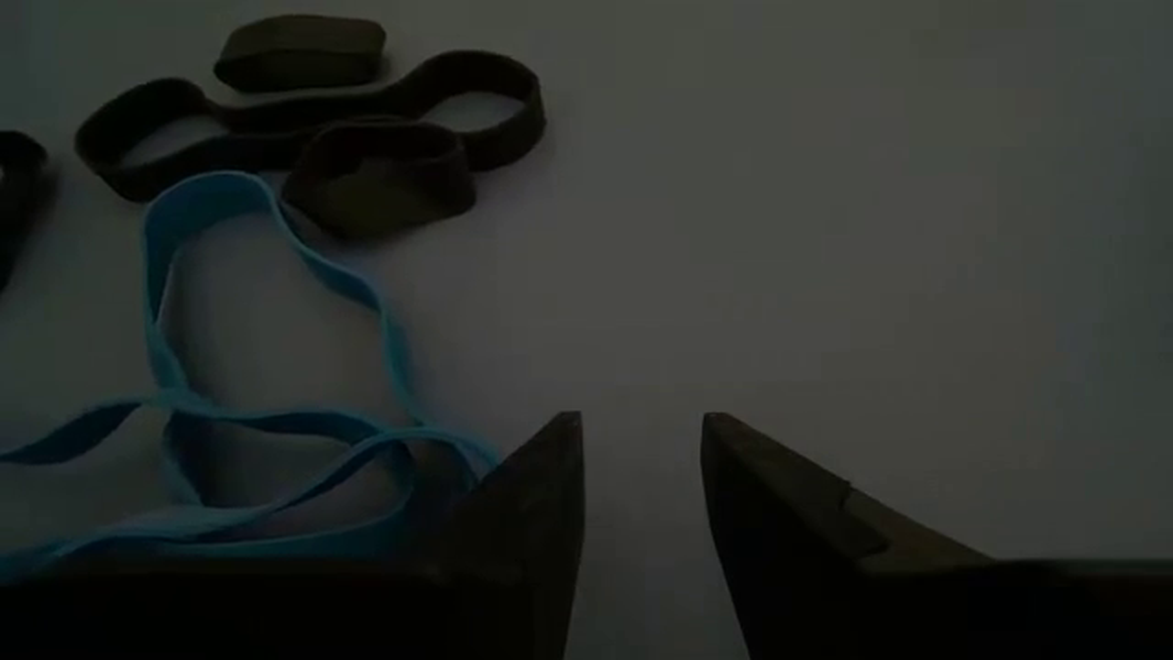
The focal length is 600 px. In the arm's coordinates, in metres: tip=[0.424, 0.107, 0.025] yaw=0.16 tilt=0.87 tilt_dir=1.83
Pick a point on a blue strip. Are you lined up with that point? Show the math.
Blue strip: pixel (217, 195)
Where the gripper would land if lowered vertically: (651, 481)
Gap right in the picture ≈ -0.127 m
Gap up in the picture ≈ 0.086 m
Picture right, in the arm's axes = (cos(yaw), sin(yaw)) = (cos(0.16), sin(0.16)) = (0.987, 0.159)
Picture up, in the arm's axes = (-sin(yaw), cos(yaw)) = (-0.159, 0.987)
Move = gap right × picture right + gap up × picture up = -0.127 × (0.987, 0.159) + 0.086 × (-0.159, 0.987) = (-0.139, 0.065) m
Goal = tip + move = (0.424, 0.107) + (-0.139, 0.065) = (0.285, 0.172) m
Length of the move = √((-0.139)² + 0.065²) = 0.153 m
Lined up (within 0.02 m)? 0.153 ≥ 0.02, so no
